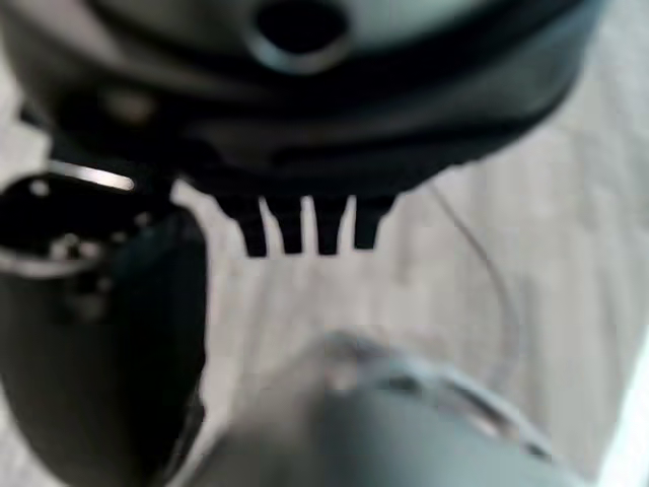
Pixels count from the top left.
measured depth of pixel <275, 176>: 64 millimetres.
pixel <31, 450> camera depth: 72 millimetres.
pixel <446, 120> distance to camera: 55 millimetres.
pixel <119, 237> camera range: 56 millimetres.
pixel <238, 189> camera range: 70 millimetres.
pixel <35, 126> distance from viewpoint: 61 millimetres.
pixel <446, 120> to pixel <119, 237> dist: 63 millimetres.
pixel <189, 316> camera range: 79 millimetres.
